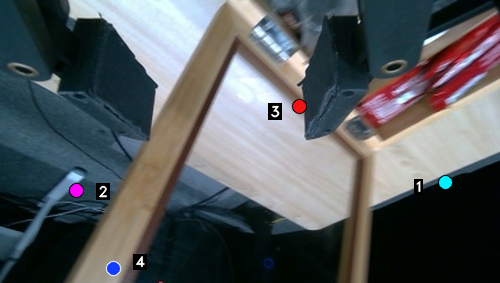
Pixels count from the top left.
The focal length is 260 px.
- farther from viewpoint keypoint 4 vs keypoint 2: Keypoint 2
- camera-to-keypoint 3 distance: 0.230 m
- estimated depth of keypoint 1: 1.098 m
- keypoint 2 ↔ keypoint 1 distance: 1.943 m
